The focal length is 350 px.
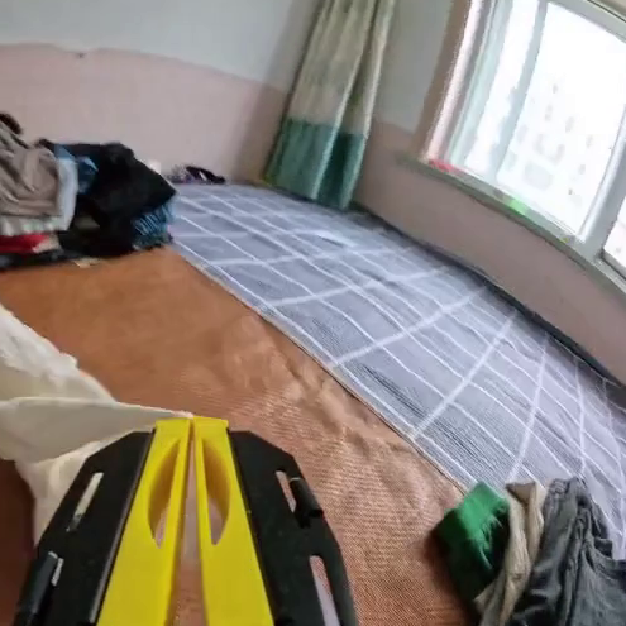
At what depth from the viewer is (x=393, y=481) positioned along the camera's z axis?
56.9 cm

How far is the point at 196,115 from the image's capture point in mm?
1766

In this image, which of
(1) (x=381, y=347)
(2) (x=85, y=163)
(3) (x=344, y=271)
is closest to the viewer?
(2) (x=85, y=163)

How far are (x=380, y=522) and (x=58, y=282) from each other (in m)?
0.81

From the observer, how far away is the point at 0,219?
52.2 cm

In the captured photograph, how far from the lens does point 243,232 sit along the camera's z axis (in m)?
1.31

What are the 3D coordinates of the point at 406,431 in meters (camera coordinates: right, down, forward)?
(0.199, 0.227, 0.703)

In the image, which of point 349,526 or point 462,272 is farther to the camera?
point 462,272

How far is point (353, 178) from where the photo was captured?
2164 millimetres

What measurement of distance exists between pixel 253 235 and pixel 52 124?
1.02 meters

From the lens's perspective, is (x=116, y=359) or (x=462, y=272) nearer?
(x=116, y=359)

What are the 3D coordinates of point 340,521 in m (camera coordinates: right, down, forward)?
(0.054, 0.291, 0.459)

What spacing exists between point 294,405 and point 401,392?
12.05 inches

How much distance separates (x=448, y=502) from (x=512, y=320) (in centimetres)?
158.0

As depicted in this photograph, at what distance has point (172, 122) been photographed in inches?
66.00

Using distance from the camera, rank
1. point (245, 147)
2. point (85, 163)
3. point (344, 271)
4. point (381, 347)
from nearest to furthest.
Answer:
point (85, 163) → point (381, 347) → point (344, 271) → point (245, 147)

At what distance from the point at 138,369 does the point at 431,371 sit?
75.9 cm

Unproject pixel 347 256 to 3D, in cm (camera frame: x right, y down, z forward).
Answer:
(14.2, -23.3, 150.6)

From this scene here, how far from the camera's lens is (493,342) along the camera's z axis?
1430 millimetres

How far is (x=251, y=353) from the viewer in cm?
70.5

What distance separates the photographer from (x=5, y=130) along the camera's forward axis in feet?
2.00

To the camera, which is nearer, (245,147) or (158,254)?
(158,254)

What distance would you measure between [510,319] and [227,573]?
2124 millimetres
